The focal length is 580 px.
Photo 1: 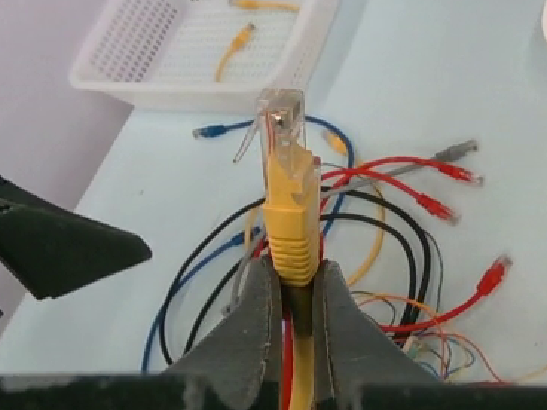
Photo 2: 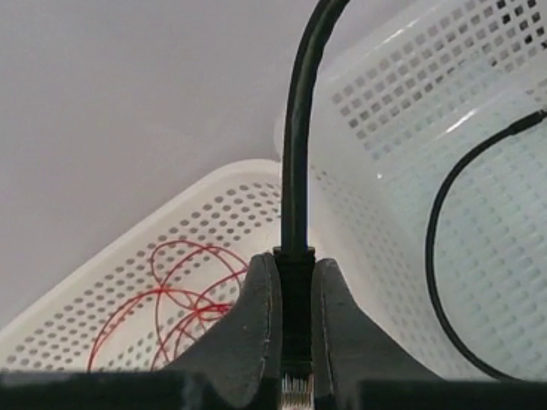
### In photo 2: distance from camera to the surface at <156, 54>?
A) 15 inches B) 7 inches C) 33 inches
A

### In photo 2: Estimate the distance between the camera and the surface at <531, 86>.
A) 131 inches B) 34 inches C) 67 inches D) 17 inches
D

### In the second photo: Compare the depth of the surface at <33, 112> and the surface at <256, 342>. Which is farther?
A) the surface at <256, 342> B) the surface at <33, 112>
B

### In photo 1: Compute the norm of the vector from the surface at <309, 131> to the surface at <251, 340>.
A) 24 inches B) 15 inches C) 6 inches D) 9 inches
A

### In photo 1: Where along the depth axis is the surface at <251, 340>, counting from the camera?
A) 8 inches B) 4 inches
B

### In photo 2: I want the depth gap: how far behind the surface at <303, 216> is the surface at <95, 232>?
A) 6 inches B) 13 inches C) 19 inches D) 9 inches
B

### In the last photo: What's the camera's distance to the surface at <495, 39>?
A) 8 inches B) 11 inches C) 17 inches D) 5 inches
C

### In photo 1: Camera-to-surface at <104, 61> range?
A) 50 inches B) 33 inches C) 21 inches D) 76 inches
B

